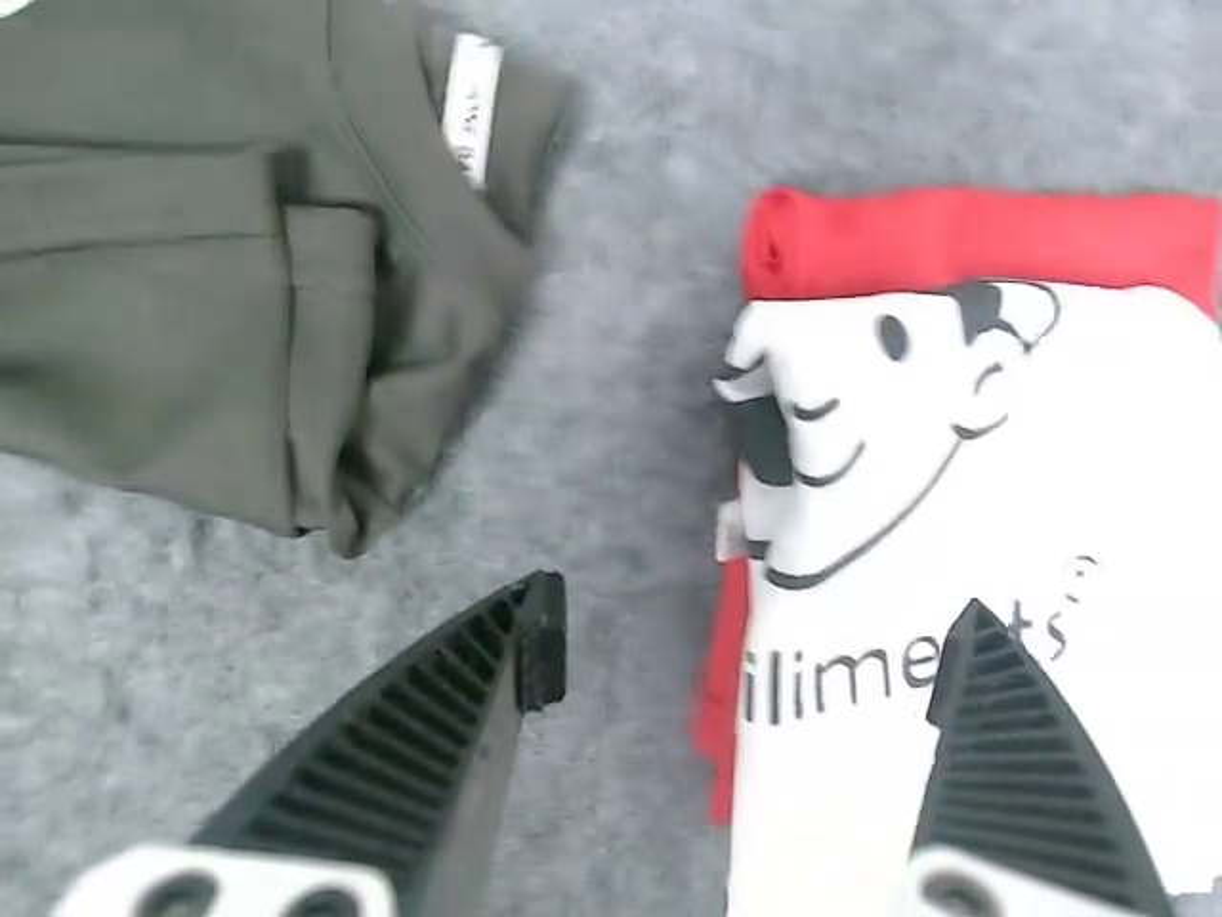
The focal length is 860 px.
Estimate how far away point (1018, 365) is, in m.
0.199
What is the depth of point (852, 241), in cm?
21.2
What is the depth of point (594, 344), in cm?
23.1
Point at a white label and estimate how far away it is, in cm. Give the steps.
Position in the image: (478, 58)
Endpoints: (461, 164), (479, 37)
Apparent size = √((479 - 461)² + (164 - 37)²) = 128 px
Physical size ≈ 3.0 cm
Depth = focal length · physical size / apparent size = 860 · 3.0 / 128 = 20.2 cm
